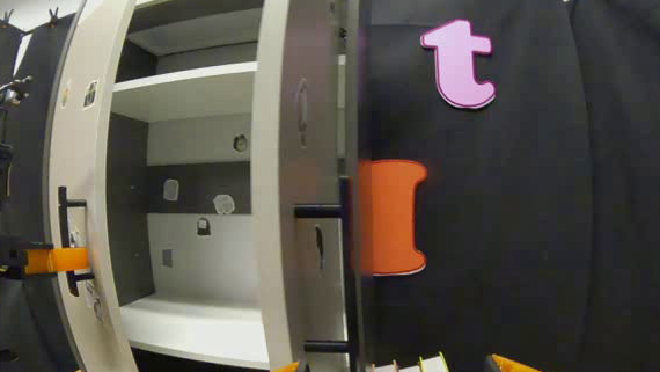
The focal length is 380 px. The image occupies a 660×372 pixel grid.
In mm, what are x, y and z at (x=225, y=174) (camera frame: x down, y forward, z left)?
(-28, 770, 225)

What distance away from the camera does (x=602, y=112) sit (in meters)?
0.79

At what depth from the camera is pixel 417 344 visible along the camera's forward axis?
81.4 cm

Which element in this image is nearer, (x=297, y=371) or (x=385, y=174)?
(x=297, y=371)

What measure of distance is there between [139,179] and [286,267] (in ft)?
2.29

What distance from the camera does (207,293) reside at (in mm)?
778

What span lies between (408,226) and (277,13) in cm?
68.6

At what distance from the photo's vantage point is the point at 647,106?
65.6 cm

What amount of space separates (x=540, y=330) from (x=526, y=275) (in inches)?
7.27

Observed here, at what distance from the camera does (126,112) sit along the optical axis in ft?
2.23

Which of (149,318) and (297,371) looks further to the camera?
(149,318)

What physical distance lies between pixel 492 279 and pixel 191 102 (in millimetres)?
792

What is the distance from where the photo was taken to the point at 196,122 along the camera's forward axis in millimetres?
778

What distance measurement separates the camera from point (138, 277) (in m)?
0.74

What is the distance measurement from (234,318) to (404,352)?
16.76 inches

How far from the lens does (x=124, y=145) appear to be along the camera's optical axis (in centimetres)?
70.8

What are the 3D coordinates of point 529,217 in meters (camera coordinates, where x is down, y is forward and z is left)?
(0.086, 0.800, -0.480)

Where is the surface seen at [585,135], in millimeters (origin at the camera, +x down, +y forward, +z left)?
(-157, 786, -652)

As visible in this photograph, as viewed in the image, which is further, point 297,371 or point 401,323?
point 401,323

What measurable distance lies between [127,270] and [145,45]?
1.793 ft

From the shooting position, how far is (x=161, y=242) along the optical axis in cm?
79.1
